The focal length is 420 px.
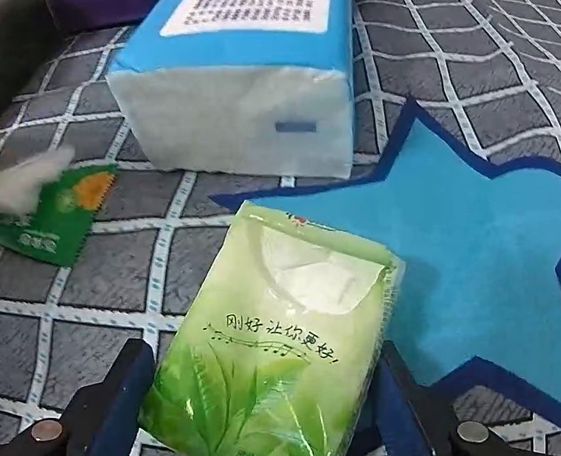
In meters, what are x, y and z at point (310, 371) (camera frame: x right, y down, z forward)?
(0.008, 0.035, 0.100)

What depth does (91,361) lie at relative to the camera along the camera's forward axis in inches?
5.22

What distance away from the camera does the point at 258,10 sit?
152 mm

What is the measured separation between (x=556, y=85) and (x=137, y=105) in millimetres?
214

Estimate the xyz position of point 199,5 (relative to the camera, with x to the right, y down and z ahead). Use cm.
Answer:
(-3.3, -9.4, 16.0)

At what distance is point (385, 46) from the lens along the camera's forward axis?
227 mm

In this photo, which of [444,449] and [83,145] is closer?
[444,449]

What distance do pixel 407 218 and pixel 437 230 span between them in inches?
0.48

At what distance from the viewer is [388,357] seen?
103 mm

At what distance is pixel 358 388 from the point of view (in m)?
0.098

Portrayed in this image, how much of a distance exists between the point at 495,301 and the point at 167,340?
0.111m

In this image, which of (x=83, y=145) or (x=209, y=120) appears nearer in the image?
(x=209, y=120)

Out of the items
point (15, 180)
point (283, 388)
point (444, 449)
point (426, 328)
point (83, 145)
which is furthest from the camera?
point (83, 145)

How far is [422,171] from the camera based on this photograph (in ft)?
0.548

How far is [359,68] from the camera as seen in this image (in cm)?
21.2

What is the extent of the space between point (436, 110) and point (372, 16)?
4.06 inches

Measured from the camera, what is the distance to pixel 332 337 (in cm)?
10.3

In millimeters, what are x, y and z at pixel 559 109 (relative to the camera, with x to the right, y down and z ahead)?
(141, -60, 174)

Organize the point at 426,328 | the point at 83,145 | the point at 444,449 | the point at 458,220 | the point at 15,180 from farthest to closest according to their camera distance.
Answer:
the point at 83,145
the point at 15,180
the point at 458,220
the point at 426,328
the point at 444,449

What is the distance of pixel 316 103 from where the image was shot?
5.59 inches

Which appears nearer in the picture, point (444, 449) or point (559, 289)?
point (444, 449)

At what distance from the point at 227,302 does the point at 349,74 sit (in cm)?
8.3

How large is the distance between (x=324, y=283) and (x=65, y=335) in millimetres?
98
